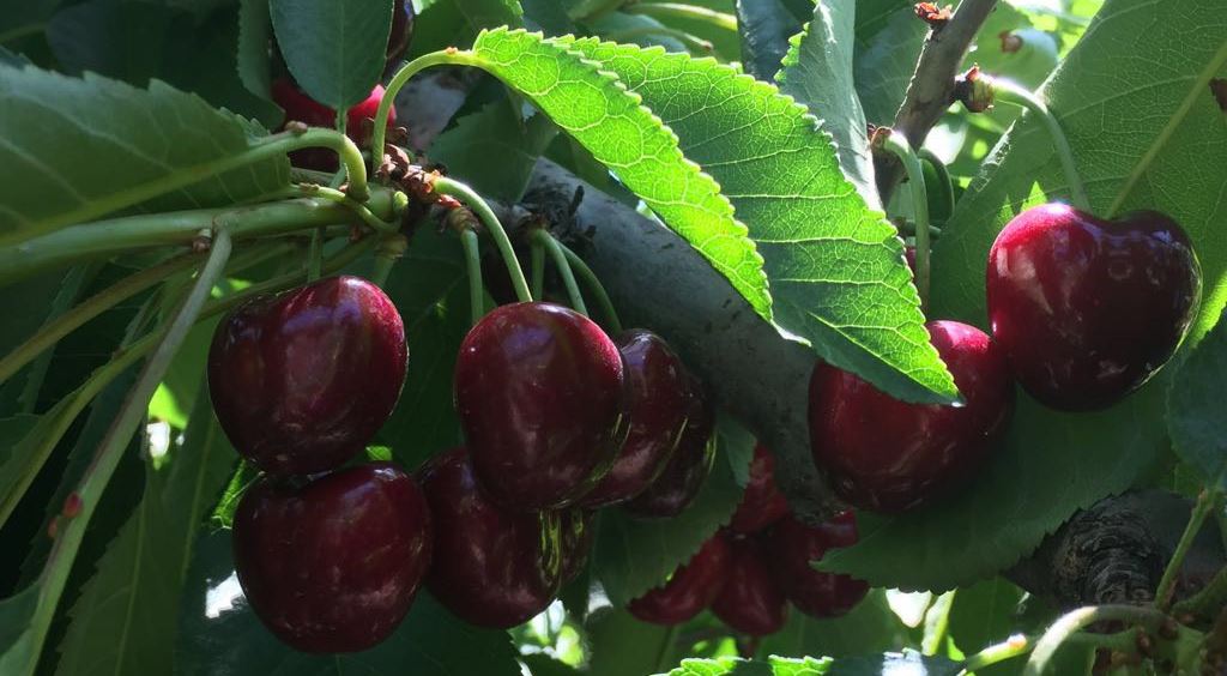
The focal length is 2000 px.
- Please determine how far apart the dark red cherry at 1089,302 and the cherry stem at 917,206 are.
a. 32 millimeters b. 15 millimeters
- a
- depth of the cherry cluster at 760,566
a. 1866 millimeters b. 386 millimeters c. 849 millimeters d. 176 millimeters
- b
- Give me the depth of the dark red cherry at 1089,302.
a. 252 millimeters b. 473 millimeters c. 888 millimeters
- a
